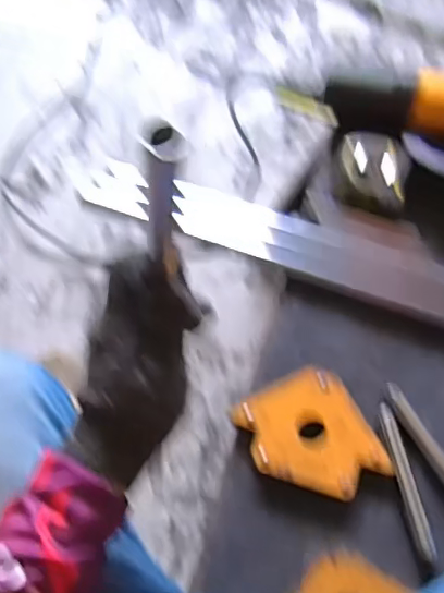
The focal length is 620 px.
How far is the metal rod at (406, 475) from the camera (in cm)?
56.9
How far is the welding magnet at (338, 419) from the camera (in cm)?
57.5
